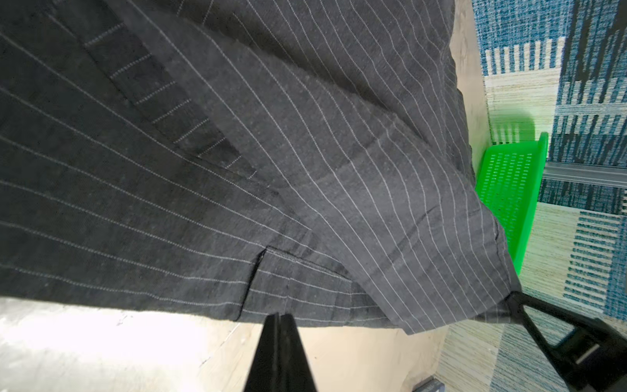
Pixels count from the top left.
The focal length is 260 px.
**how far away is point [240, 303] from the camera in this shot
Give it in inches.**
6.2

**How far does point [119, 368] lie from the point of view of this shot in inches?**
4.8

**what depth is point [182, 26] at
Give it in inches.**
3.5

**From the camera's point of view, is point [558, 270] more than 55 inches away?**
no

**How far is point [92, 358] from me, looking through this camera in inches?**
4.4

**Which is nearer to the camera, would you say: point [478, 388] or point [32, 53]?**
point [32, 53]

